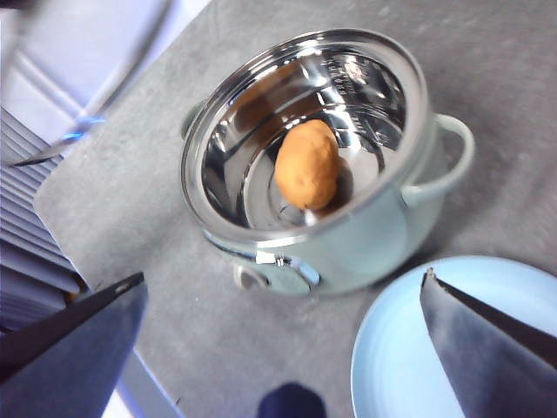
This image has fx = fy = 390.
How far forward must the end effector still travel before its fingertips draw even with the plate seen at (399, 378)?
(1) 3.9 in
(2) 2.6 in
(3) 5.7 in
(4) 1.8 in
3
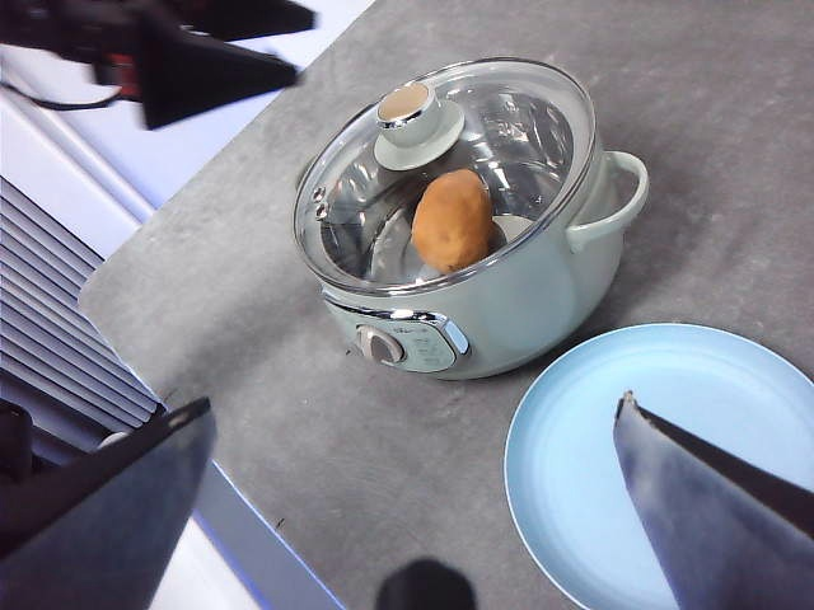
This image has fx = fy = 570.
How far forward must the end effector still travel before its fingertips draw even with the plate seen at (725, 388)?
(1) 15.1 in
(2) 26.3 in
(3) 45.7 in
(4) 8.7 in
4
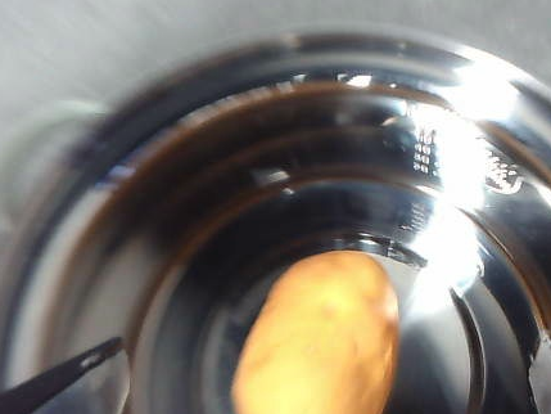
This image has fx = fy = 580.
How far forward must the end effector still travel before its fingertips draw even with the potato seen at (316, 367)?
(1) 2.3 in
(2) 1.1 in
1
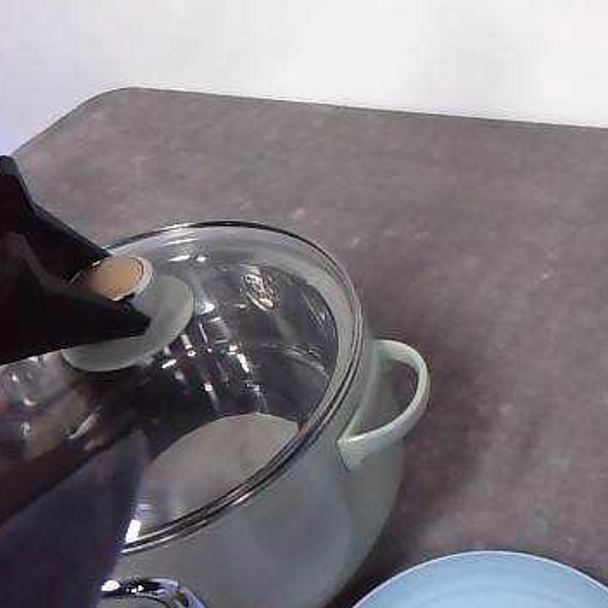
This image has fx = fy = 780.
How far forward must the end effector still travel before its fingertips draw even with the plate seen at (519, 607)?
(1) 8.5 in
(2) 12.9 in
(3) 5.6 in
1
